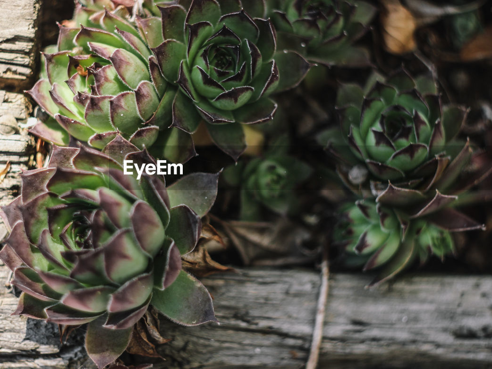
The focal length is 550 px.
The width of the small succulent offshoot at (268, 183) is 1.4 inches.
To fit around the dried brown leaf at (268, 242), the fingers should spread 0.9 inches.
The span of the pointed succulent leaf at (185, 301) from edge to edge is 0.7 inches.
